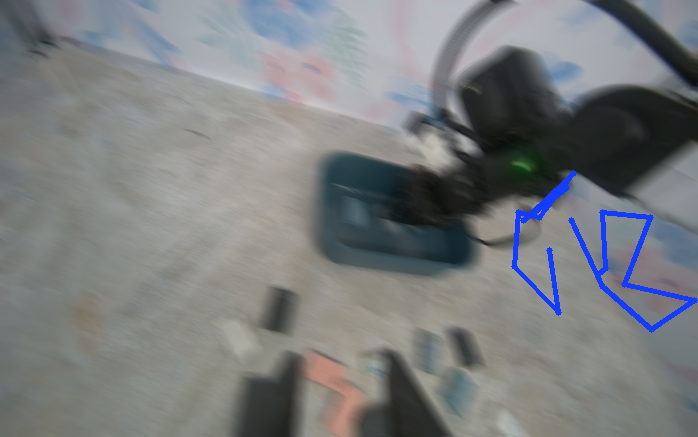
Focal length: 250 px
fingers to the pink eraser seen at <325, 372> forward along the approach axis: 10.8 cm
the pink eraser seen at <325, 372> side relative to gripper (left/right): left
